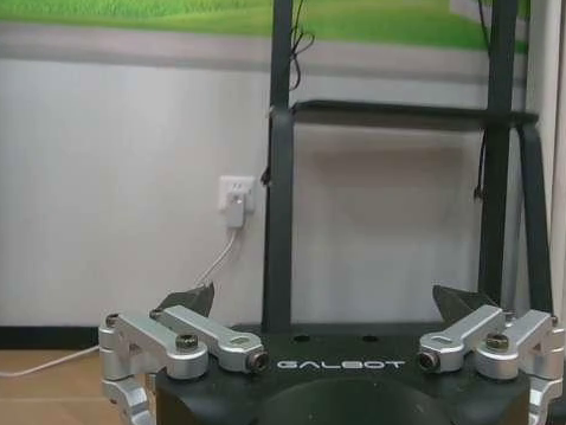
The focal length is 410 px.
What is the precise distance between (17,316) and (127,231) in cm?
29.2

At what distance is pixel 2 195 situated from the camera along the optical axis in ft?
2.830

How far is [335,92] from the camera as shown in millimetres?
864

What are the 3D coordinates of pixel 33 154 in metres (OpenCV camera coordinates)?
(-0.514, -0.121, 0.855)

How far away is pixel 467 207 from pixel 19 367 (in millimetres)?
981

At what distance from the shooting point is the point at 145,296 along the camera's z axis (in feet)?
2.945

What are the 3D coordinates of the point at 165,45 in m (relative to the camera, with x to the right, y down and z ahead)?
(-0.245, -0.350, 0.838)

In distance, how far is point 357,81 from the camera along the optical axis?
0.862 metres

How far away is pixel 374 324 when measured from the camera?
911 mm

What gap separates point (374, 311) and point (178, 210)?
1.601 ft

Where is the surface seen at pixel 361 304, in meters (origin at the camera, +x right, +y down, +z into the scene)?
(0.177, 0.205, 0.919)

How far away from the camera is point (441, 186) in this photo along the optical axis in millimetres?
894

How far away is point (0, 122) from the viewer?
2.770ft

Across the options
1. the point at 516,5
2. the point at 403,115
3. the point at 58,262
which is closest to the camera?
the point at 403,115

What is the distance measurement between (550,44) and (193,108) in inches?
29.65

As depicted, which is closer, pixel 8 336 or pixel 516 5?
pixel 516 5

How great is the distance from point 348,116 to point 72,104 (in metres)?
0.571

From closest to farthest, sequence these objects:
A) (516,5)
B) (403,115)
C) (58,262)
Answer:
(403,115)
(516,5)
(58,262)

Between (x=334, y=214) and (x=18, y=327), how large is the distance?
709 millimetres

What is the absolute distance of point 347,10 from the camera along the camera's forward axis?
84.3 cm

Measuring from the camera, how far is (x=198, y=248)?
891mm

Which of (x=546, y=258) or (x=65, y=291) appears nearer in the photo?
(x=546, y=258)

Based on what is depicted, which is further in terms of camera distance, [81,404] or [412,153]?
[412,153]
